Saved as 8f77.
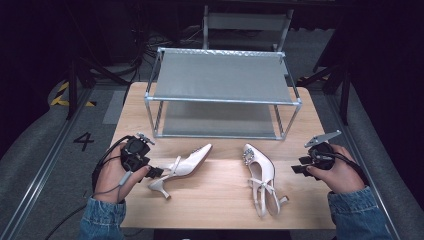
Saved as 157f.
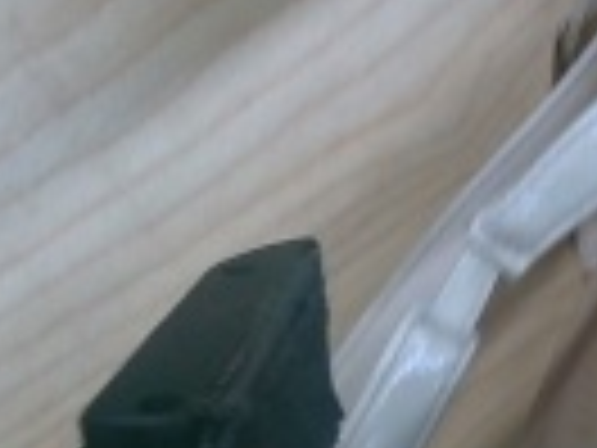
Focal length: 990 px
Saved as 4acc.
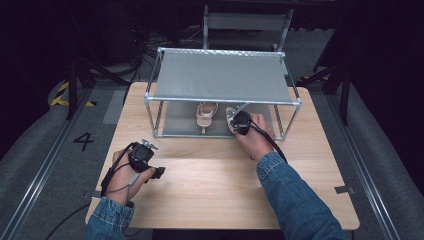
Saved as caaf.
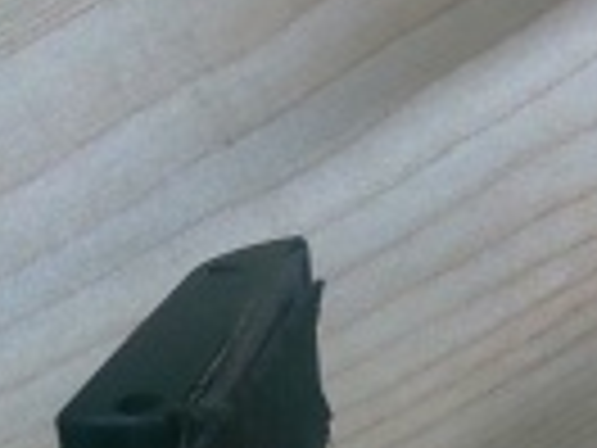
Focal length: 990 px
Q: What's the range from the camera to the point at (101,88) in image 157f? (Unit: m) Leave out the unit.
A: 0.200
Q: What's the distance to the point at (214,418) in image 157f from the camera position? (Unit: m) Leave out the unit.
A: 0.078
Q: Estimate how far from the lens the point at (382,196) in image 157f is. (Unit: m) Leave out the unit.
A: 0.192
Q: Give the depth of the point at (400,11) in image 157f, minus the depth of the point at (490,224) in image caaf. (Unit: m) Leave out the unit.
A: 0.051
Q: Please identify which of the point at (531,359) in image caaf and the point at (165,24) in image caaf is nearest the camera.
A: point at (531,359) in image caaf
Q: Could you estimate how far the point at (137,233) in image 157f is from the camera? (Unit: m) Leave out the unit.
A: 0.194
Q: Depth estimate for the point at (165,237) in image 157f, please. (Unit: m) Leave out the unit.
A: 0.194
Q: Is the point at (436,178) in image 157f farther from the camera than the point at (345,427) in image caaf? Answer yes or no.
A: yes
